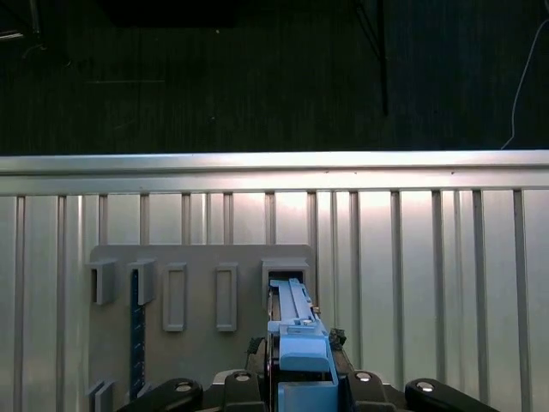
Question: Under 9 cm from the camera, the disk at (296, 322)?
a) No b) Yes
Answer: a) No

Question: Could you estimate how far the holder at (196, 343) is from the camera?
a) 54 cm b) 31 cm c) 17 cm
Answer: b) 31 cm

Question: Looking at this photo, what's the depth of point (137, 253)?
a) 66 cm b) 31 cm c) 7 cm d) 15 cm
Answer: b) 31 cm

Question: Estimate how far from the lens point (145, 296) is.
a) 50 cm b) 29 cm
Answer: b) 29 cm

